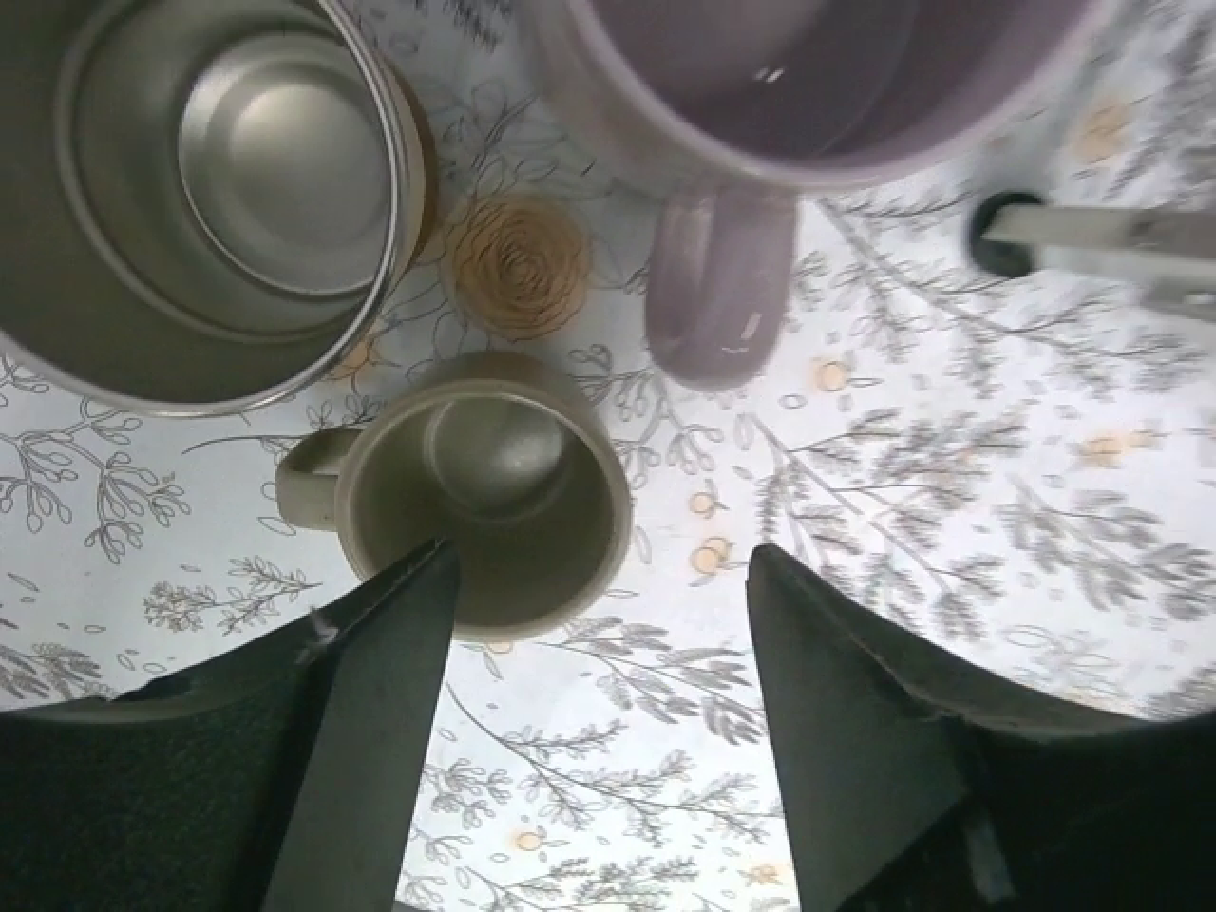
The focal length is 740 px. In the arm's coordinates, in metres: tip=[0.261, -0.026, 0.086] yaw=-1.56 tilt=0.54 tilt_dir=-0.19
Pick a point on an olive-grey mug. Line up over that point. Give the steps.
Olive-grey mug: pixel (491, 456)
Spot straight below the gripper: (572, 465)
Offset right in the picture ~ -0.022 m
Offset up in the picture ~ -0.001 m
Picture right, in the arm's axes = (cos(yaw), sin(yaw)) = (cos(-1.56), sin(-1.56)) = (0.011, -1.000)
Picture up, in the arm's axes = (-sin(yaw), cos(yaw)) = (1.000, 0.011)
Move = offset right * picture right + offset up * picture up = -0.022 * (0.011, -1.000) + (-0.001) * (1.000, 0.011) = (-0.001, 0.022) m
Goal = tip + move = (0.261, -0.026) + (-0.001, 0.022) = (0.260, -0.004) m
Length of the move = sqrt((-0.001)**2 + 0.022**2) = 0.022 m
Lined up before moving (within 0.02 m)? 0.022 >= 0.02, so no
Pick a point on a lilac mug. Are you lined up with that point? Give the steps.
Lilac mug: pixel (732, 109)
Spot straight below the gripper: (572, 465)
Offset right in the picture ~ 0.044 m
Offset up in the picture ~ 0.091 m
Picture right, in the arm's axes = (cos(yaw), sin(yaw)) = (cos(-1.56), sin(-1.56)) = (0.011, -1.000)
Picture up, in the arm's axes = (-sin(yaw), cos(yaw)) = (1.000, 0.011)
Move = offset right * picture right + offset up * picture up = 0.044 * (0.011, -1.000) + 0.091 * (1.000, 0.011) = (0.091, -0.043) m
Goal = tip + move = (0.261, -0.026) + (0.091, -0.043) = (0.352, -0.069) m
Length of the move = sqrt(0.091**2 + (-0.043)**2) = 0.101 m
Lined up (within 0.02 m)? 0.101 >= 0.02, so no
